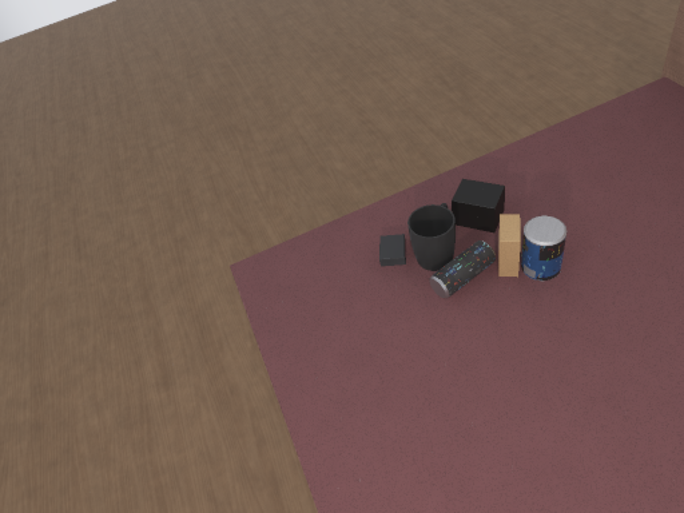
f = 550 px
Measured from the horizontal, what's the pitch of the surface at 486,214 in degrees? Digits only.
89
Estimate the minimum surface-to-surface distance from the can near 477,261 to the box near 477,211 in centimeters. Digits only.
6.3
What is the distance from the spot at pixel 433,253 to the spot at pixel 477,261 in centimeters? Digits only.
8.5
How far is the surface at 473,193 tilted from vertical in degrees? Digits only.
90
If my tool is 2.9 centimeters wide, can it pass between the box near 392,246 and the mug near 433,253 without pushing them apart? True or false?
false
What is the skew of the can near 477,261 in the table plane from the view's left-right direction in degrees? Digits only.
37
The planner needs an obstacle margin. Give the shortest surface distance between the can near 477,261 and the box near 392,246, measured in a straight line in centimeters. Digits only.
8.2
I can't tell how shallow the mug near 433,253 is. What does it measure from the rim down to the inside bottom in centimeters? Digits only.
10.5
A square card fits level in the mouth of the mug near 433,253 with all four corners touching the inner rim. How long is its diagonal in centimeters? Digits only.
8.5
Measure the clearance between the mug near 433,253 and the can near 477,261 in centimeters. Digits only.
1.2
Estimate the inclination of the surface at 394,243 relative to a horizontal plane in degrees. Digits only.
0
